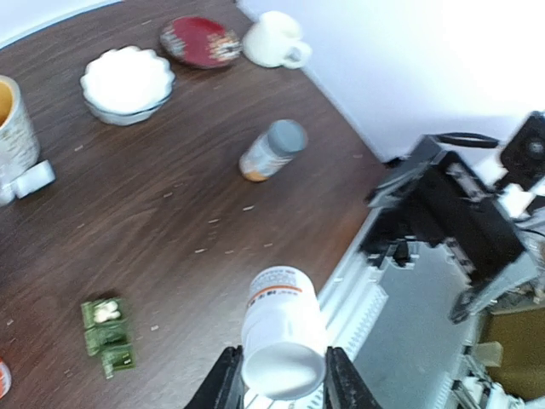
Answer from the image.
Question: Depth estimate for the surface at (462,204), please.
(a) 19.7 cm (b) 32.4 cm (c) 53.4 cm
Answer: a

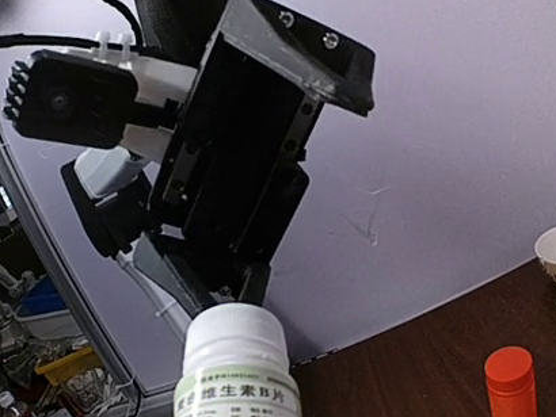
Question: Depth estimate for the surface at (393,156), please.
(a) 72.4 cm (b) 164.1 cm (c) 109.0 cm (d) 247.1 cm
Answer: a

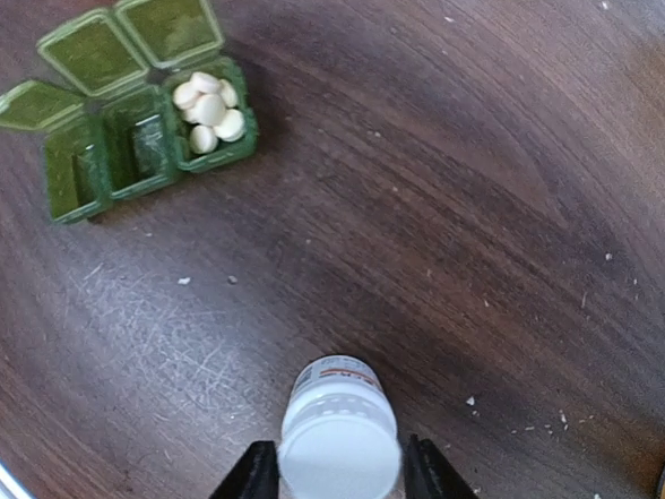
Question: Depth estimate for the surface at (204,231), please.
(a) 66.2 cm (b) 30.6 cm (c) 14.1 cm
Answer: c

